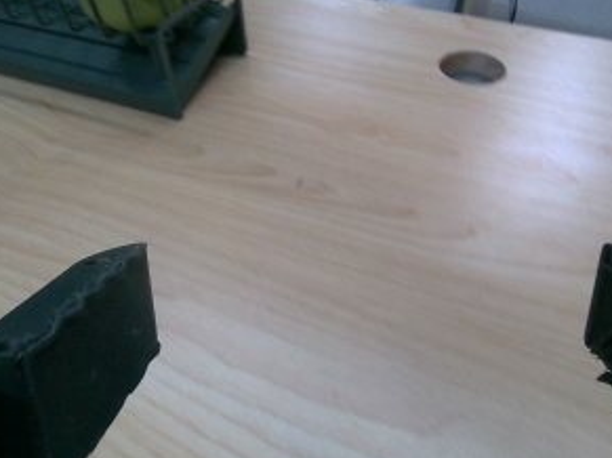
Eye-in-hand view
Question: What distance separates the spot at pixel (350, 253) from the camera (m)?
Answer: 0.227m

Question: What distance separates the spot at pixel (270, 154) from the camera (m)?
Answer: 0.281m

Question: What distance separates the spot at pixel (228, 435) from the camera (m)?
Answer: 0.174m

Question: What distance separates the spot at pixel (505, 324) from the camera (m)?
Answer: 0.195m

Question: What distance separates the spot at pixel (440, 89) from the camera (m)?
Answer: 0.315m

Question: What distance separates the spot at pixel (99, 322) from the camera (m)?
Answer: 0.073m

